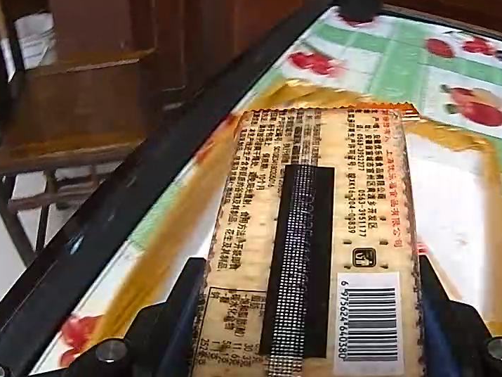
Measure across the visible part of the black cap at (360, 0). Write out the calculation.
True size ≈ 6.7 cm
Endpoints: (336, 0), (381, 0)
Apparent size = 381 - 336 = 45 px
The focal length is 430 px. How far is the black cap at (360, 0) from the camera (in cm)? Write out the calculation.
Depth = focal length * true size / apparent size = 430 * 6.7 / 45 = 64.0 cm
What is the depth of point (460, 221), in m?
0.299
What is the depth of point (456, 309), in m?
0.090
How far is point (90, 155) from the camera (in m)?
0.743
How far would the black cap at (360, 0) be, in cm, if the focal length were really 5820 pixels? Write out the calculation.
Depth = focal length * true size / apparent size = 5820 * 6.7 / 45 = 866.5 cm
